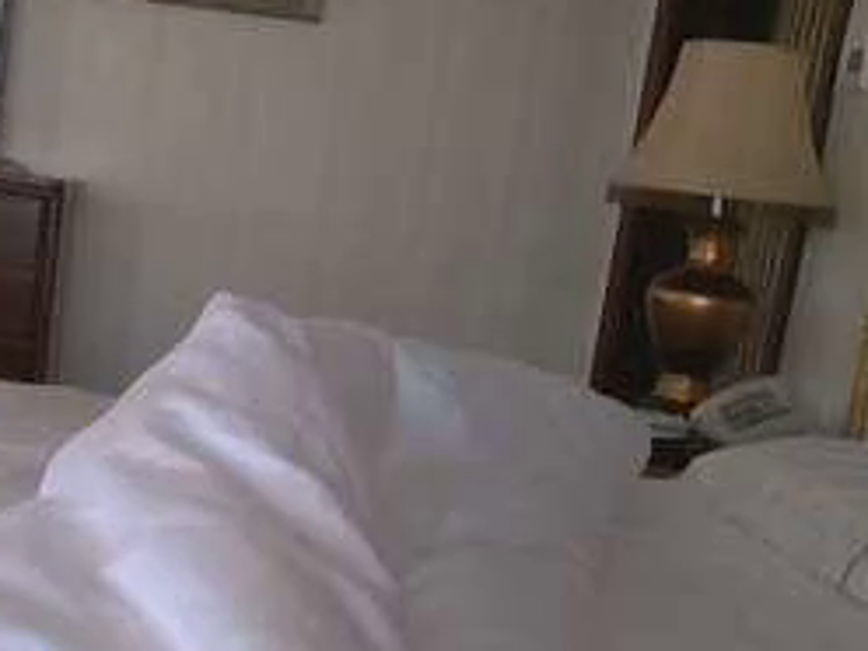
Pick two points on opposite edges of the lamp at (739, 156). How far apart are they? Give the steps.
Real span ≈ 56.7 cm
Opposite edges: (649, 329), (794, 54)
Span in the image = sqrt((794 - 649)^2 + (329 - 54)^2) = 311 px
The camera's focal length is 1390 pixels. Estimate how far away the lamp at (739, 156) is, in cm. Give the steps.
Distance = focal length * real span / span in the image = 1390 * 56.7 / 311 = 253.4 cm
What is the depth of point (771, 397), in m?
2.418
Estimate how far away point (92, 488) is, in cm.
58.7
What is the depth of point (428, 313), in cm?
393.6
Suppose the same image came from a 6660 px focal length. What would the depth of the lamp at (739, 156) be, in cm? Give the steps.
Distance = focal length * real span / span in the image = 6660 * 56.7 / 311 = 1214.2 cm
